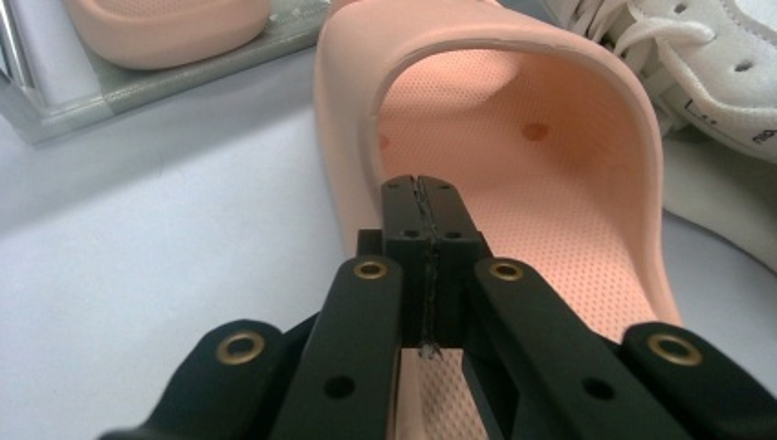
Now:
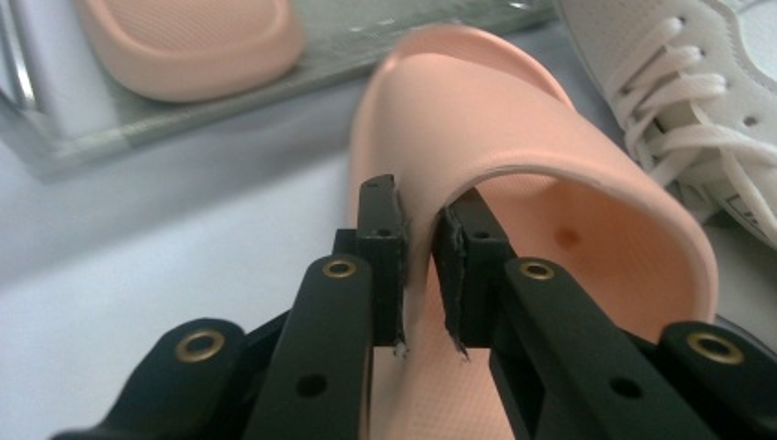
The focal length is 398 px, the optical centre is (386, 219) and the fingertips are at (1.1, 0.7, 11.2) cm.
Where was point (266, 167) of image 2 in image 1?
[240, 122]
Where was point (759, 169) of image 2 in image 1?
[691, 50]
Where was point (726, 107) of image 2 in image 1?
[659, 2]
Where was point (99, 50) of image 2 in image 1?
[79, 27]
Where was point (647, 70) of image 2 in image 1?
out of view
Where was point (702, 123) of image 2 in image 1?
[638, 21]
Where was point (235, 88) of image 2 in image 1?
[205, 51]
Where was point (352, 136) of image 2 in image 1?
[313, 88]
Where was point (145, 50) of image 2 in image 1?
[118, 18]
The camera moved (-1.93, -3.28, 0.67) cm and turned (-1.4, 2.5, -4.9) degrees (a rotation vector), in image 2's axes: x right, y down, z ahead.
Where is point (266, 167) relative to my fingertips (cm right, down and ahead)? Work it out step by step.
In image 1: (240, 122)
Lens distortion: small
Without the rotation = (240, 122) rotated by (1.4, -2.5, 4.9) degrees = (228, 97)
Parallax in y = 97 - 167 = -70 px
Pixels from centre = 97 - 219 = -122 px
Depth = (focal length * move down - pixels from centre * move ahead) / parallax = (398 * (-3.28) - (-122) * 0.67) / (-70) = (-1305.44 - (-81.74)) / (-70) = -1223.7 / (-70) = 17.5 cm
Right of the camera = (x - centre x) * depth / focal length = (266 - 386) * 17.5 / 398 = -5.3 cm
Down from the camera = (y - centre y) * depth / focal length = (167 - 219) * 17.5 / 398 = -2.3 cm
Offset = (right, down, depth) - fingertips = (-5.3, -2.3, 17.5) - (1.1, 0.7, 11.2) = (-6.4, -3.0, 6.3) cm
Would the fingertips close on that exact spot? no
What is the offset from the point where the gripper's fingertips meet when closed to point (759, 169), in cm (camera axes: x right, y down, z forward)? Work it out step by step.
In image 1: (691, 50)
Lens distortion: small
Without the rotation = (691, 50) rotated by (1.4, -2.5, 4.9) degrees = (680, 70)
Parallax in y = 70 - 169 = -99 px
Pixels from centre = 70 - 219 = -149 px
Depth = (focal length * move down - pixels from centre * move ahead) / parallax = (398 * (-3.28) - (-149) * 0.67) / (-99) = (-1305.44 - (-99.83)) / (-99) = -1205.61 / (-99) = 12.2 cm
Right of the camera ~ 11.6 cm
Down from the camera ~ -1.5 cm
Offset = (right, down, depth) - fingertips = (11.6, -1.5, 12.2) - (1.1, 0.7, 11.2) = (10.5, -2.2, 1.0) cm
Would the fingertips close on that exact spot? no
